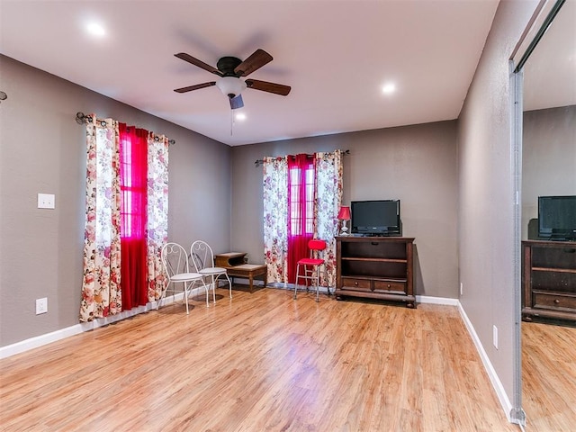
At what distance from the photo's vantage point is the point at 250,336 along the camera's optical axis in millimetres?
3008

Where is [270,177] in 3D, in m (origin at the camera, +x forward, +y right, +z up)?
(5.19, -0.31, 0.68)

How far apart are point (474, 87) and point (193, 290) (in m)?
4.44

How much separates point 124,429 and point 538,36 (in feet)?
9.49

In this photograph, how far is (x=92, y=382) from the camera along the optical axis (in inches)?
84.0

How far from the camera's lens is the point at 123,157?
3.50m

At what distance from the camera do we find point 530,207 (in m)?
1.46

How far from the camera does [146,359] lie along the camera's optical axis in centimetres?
249

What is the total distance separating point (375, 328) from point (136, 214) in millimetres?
3144

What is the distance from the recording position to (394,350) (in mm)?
2639

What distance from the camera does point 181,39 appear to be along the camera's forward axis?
7.54 feet

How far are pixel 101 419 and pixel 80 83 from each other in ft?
10.1

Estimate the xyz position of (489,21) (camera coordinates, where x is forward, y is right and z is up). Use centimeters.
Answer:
(206, 142, 137)

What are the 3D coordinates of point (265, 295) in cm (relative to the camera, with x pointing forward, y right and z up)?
(466, -37, -127)

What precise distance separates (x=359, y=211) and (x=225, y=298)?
2453mm

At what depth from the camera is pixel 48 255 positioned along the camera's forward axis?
2.83m

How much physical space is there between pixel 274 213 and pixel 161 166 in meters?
2.01

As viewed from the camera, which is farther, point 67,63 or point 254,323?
point 254,323

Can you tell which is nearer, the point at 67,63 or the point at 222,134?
the point at 67,63

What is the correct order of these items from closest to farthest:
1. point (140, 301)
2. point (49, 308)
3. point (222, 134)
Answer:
point (49, 308), point (140, 301), point (222, 134)

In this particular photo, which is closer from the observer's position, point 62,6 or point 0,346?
point 62,6

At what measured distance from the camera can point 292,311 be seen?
382cm

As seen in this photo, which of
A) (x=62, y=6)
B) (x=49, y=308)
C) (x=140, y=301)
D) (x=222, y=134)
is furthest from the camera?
(x=222, y=134)
